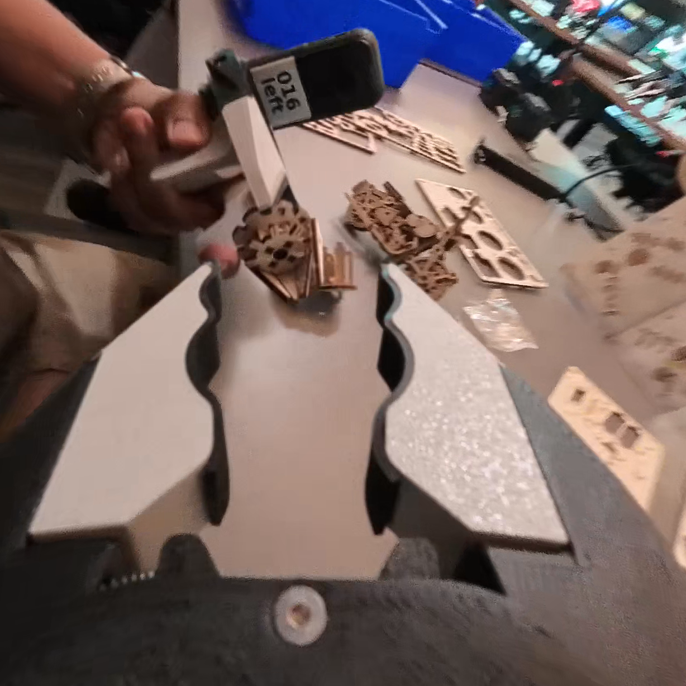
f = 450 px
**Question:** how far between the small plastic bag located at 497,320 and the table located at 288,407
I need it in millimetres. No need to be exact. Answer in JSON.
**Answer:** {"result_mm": 228}

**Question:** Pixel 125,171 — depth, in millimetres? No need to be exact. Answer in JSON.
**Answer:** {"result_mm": 225}

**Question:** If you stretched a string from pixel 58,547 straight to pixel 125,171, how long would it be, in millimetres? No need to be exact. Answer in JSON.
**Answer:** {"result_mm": 220}

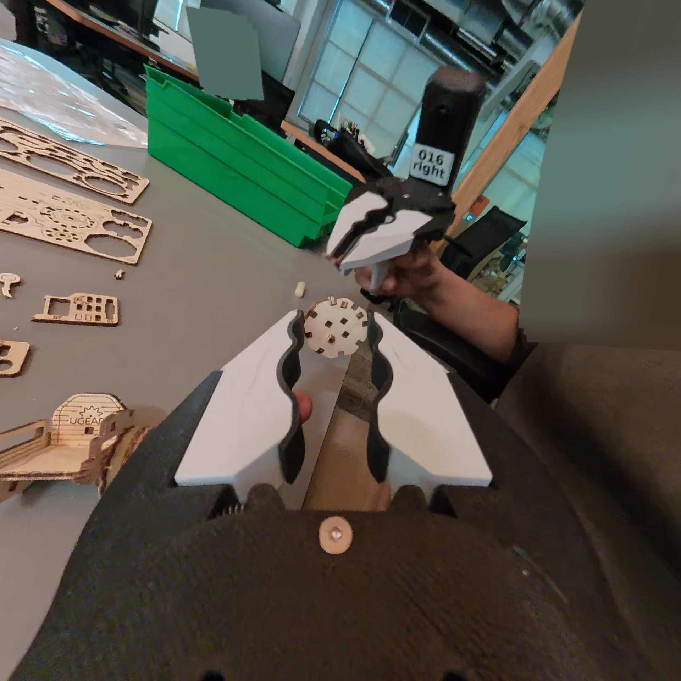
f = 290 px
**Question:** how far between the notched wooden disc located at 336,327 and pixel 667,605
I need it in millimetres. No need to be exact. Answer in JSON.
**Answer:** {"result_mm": 193}

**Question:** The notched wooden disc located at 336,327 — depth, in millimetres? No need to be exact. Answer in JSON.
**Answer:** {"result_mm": 142}

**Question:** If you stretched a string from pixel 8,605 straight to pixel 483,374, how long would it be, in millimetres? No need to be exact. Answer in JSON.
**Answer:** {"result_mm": 421}

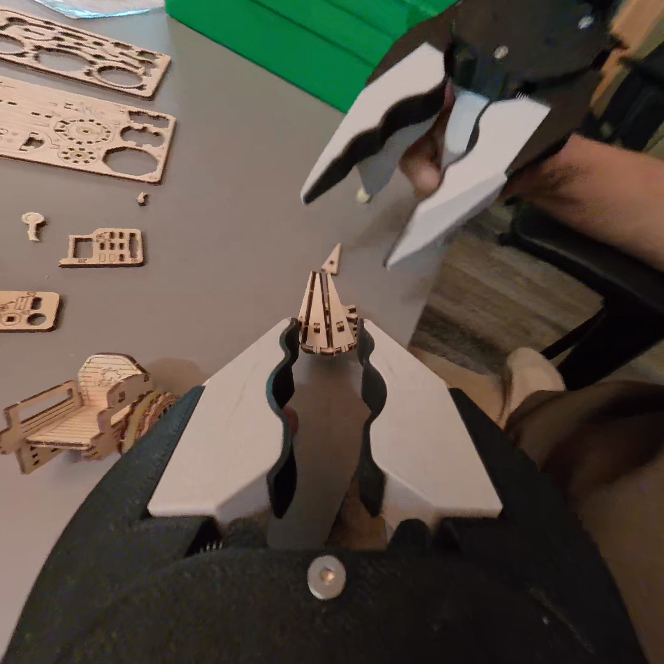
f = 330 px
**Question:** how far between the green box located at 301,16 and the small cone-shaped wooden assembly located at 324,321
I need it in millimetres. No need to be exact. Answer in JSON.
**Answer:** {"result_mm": 355}

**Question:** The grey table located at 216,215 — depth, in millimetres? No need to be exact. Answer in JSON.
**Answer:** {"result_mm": 231}

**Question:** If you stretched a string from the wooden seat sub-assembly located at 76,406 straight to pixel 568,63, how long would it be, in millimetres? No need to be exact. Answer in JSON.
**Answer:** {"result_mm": 263}

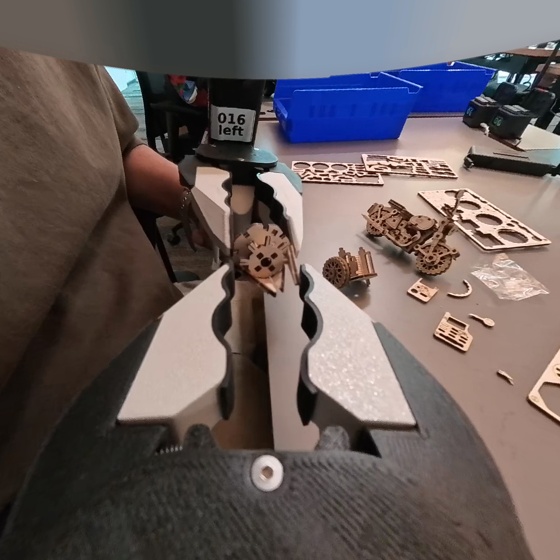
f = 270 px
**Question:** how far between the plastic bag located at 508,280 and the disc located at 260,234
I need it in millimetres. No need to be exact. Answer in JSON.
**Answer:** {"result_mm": 315}

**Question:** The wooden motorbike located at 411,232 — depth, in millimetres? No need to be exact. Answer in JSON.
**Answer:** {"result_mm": 334}

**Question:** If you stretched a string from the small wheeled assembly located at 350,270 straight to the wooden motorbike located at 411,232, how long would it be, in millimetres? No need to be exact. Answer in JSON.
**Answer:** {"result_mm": 113}

